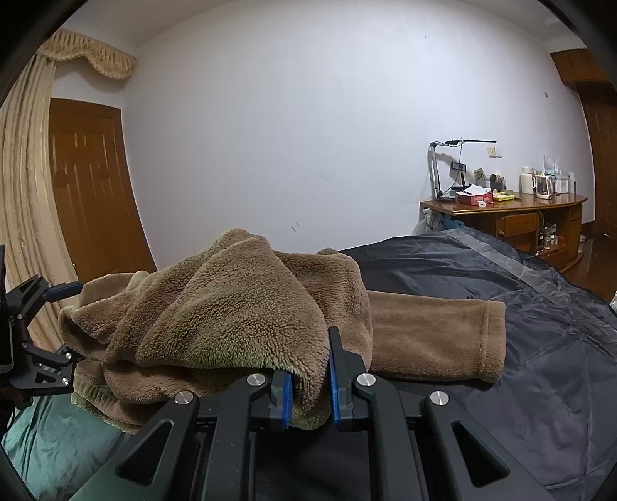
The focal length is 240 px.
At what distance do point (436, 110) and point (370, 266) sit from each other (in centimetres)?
162.5

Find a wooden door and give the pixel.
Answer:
(89, 185)

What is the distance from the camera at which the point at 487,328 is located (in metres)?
0.228

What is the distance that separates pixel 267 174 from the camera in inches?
56.10

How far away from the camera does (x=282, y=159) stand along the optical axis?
1.398 meters

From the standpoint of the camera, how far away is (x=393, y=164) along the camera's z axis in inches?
57.33

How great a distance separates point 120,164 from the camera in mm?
1149

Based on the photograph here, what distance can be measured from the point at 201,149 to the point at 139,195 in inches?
23.22

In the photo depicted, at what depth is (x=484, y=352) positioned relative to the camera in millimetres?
202

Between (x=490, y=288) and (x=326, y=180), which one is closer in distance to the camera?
(x=490, y=288)

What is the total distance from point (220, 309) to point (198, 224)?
5.285ft

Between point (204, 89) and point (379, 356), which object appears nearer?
point (379, 356)

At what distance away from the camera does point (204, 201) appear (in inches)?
56.63

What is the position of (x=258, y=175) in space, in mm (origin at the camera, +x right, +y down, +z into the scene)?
(-347, -618, 1421)

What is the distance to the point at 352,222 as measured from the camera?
1597mm

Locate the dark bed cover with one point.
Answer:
(521, 316)

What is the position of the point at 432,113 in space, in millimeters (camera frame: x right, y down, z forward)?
(865, -1145, 1288)

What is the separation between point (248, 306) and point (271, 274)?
0.026 meters

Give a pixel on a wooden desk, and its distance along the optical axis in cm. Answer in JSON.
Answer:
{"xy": [501, 216], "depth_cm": 113.3}

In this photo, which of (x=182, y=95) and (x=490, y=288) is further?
(x=182, y=95)
